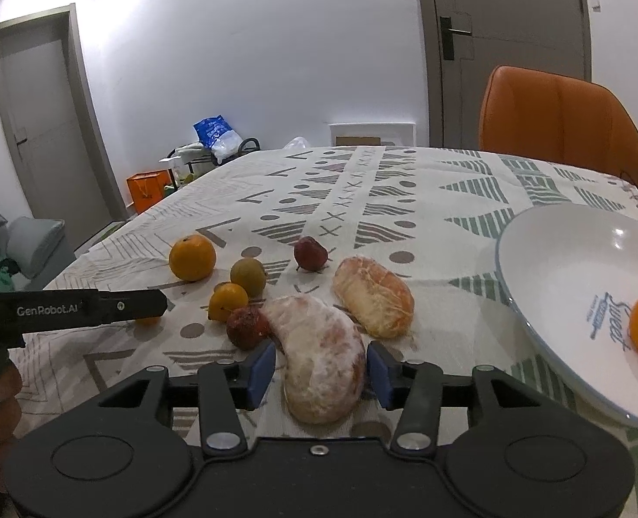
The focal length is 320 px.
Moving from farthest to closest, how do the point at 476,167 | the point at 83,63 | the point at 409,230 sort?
the point at 83,63 → the point at 476,167 → the point at 409,230

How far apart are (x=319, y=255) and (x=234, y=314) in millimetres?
79

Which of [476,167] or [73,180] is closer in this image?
[476,167]

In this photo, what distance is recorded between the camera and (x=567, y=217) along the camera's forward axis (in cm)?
19.6

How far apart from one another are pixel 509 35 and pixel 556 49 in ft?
0.819

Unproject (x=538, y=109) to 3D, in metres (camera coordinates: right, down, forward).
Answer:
(0.485, -0.337, 0.541)

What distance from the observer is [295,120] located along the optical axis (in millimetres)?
1708

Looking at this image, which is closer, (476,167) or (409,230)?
(409,230)

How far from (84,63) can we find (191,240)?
2.668m

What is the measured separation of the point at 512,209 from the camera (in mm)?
273

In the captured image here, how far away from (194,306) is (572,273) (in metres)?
0.277

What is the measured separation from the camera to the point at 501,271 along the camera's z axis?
0.151 metres

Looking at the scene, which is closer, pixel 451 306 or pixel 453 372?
pixel 453 372

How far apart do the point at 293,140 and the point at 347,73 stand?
46.0 centimetres

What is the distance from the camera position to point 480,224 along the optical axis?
259 millimetres

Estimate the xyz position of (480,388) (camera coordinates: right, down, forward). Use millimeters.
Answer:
(42, 34, 72)

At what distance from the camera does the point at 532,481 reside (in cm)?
3.7

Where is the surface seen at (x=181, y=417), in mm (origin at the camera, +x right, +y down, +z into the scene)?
(-70, 80, 140)

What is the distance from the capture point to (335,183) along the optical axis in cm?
37.4

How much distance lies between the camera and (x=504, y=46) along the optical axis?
1.097 m

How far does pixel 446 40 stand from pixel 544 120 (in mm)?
988

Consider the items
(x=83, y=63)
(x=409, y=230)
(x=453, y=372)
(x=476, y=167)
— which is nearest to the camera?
(x=453, y=372)

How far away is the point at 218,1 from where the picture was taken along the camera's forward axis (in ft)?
4.495
